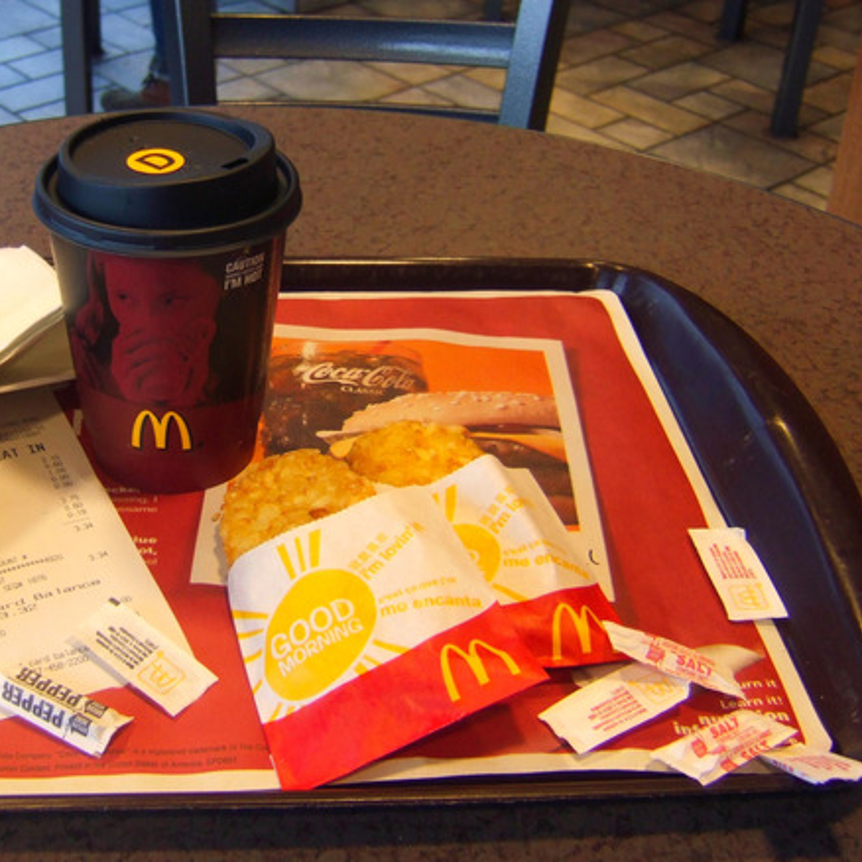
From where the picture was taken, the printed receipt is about 483 millimetres away.
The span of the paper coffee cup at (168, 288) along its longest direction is 125 millimetres.
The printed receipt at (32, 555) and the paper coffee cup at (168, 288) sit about 110 millimetres from each other.
